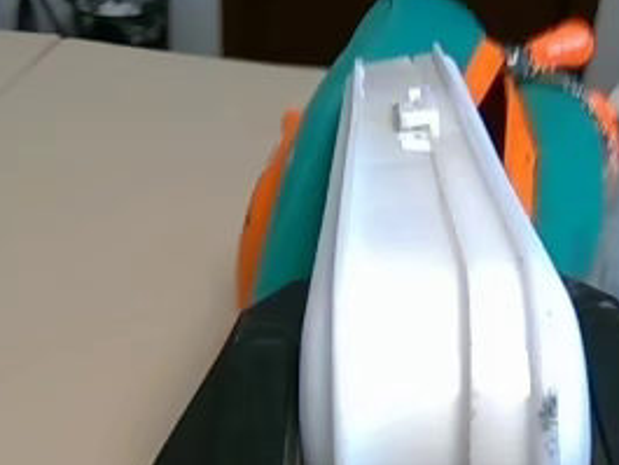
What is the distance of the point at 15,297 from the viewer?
53.1 cm

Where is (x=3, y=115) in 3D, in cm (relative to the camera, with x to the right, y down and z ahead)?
(-23.0, -8.8, 71.1)

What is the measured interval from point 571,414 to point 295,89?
28.94 inches

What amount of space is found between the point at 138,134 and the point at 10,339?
249 millimetres

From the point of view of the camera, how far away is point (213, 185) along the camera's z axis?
65.4cm

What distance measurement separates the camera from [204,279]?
561mm

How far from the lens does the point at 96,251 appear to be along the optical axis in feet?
1.887

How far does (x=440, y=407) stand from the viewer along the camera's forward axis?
8.9 cm

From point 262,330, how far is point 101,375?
39.4cm

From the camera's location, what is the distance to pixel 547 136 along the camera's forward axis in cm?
25.9

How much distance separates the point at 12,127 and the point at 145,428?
33.2 centimetres

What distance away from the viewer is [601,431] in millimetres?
88

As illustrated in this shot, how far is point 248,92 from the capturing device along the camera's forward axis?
0.791 meters

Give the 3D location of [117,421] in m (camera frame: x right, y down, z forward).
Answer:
(-0.094, 0.094, 0.455)

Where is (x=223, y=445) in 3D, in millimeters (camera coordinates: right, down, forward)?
(-8, 21, 89)

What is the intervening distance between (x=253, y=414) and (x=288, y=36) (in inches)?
92.30

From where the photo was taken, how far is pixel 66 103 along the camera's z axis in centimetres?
73.6
